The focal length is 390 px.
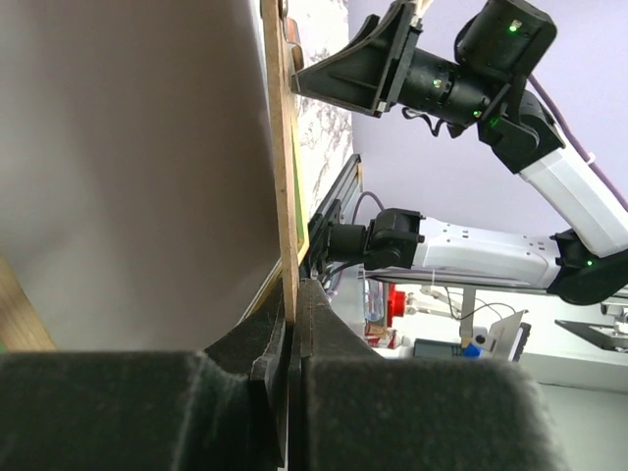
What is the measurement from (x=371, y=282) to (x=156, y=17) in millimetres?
928

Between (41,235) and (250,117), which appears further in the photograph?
(250,117)

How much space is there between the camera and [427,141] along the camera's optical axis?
80.3 cm

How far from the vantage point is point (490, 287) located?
862 millimetres

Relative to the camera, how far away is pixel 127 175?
0.691 feet

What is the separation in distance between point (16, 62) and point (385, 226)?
47.8 centimetres

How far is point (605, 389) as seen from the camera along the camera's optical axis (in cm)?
291.4

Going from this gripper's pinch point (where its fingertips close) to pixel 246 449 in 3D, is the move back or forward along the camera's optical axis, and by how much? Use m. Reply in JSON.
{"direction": "back", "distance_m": 0.095}

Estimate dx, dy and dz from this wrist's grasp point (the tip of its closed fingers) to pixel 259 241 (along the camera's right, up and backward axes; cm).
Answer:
(-5.1, 1.7, -23.9)

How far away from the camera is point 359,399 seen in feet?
0.104

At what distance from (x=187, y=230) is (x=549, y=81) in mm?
714

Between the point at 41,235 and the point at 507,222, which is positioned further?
the point at 507,222

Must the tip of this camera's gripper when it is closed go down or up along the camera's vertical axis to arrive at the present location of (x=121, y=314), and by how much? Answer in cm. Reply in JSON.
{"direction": "down", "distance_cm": 2.3}

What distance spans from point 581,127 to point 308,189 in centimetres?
55.3

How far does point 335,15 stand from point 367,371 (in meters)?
0.688

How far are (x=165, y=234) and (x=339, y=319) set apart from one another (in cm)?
18.0

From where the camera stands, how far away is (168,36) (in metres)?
0.235

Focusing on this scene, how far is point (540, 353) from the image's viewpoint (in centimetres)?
290.8

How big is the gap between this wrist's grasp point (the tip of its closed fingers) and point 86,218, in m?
0.117

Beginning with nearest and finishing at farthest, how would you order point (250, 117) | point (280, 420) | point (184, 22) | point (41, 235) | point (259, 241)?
point (280, 420)
point (41, 235)
point (184, 22)
point (250, 117)
point (259, 241)

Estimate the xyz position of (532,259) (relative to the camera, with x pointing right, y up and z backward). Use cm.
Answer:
(29.5, -2.6, -52.2)

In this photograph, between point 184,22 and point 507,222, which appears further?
point 507,222

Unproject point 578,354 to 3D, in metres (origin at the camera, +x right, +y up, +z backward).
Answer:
(1.982, -0.867, -2.877)

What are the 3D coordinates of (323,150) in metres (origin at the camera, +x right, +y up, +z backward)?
(0.010, 0.138, -0.593)

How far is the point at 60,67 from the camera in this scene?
0.168m

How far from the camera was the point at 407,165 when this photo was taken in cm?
84.3

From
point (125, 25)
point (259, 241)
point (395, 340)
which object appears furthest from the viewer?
point (395, 340)
